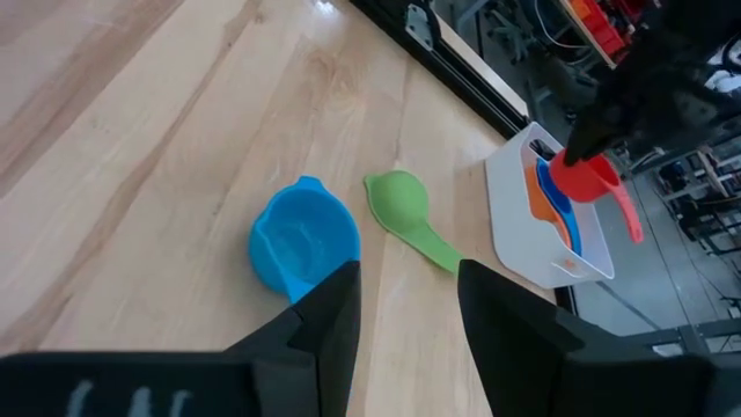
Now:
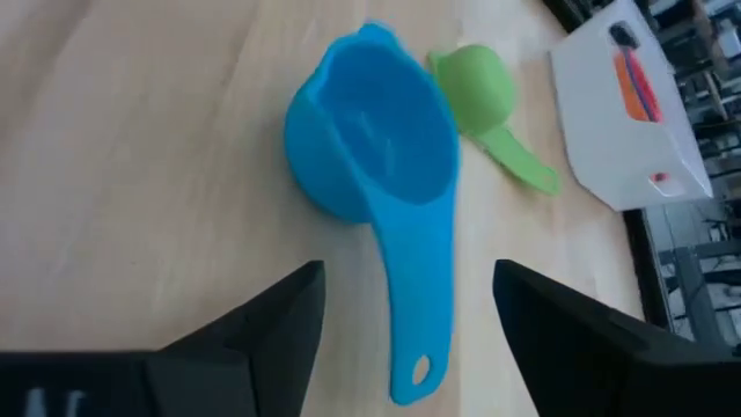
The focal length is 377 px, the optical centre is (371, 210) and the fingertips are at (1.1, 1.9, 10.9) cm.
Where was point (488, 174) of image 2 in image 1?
[412, 261]
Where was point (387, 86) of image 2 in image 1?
[318, 211]
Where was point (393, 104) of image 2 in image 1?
[323, 221]
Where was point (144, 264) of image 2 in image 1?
[157, 323]
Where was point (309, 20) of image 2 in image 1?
[275, 168]
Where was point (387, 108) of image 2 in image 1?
[319, 223]
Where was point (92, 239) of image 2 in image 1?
[132, 309]
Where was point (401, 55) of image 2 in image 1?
[326, 193]
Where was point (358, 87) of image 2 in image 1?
[299, 212]
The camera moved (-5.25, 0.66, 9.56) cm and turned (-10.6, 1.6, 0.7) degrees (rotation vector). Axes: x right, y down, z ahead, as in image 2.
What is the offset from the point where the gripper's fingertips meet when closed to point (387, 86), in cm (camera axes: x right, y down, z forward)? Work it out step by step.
Match in image 1: (318, 211)
Lens distortion: small
With the camera's turn undone = (318, 211) rotated by (10.6, -1.6, -0.7) degrees = (306, 141)
Shift in x = 306 - 387 = -81 px
Pixels from centre = 306 - 371 = -65 px
Depth = (focal length × move right - pixels from centre × move ahead) / shift = (377 × (-5.25) - (-65) × 9.56) / (-81) = (-1979.25 - (-621.4)) / (-81) = -1357.85 / (-81) = 16.8 cm
Right of the camera = (x - centre x) × depth / focal length = (387 - 371) × 16.8 / 377 = 0.7 cm
Down from the camera = (y - centre y) × depth / focal length = (86 - 210) × 16.8 / 377 = -5.5 cm
From the fingertips = (right, down, depth) - fingertips = (0.7, -5.5, 16.8) - (1.1, 1.9, 10.9) = (-0.4, -7.4, 5.9) cm
Would the fingertips close on that exact spot? no
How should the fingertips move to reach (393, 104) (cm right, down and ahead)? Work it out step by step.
Match in image 1: (323, 221)
Lens distortion: small
With the camera's turn undone = (323, 221) rotated by (10.6, -1.6, -0.7) degrees = (311, 151)
Shift in x = 311 - 393 = -82 px
Pixels from centre = 311 - 371 = -60 px
Depth = (focal length × move right - pixels from centre × move ahead) / shift = (377 × (-5.25) - (-60) × 9.56) / (-82) = (-1979.25 - (-573.6)) / (-82) = -1405.65 / (-82) = 17.1 cm
Right of the camera = (x - centre x) × depth / focal length = (393 - 371) × 17.1 / 377 = 1.0 cm
Down from the camera = (y - centre y) × depth / focal length = (104 - 210) × 17.1 / 377 = -4.8 cm
From the fingertips = (right, down, depth) - fingertips = (1.0, -4.8, 17.1) - (1.1, 1.9, 10.9) = (-0.1, -6.7, 6.2) cm
Would the fingertips close on that exact spot? no
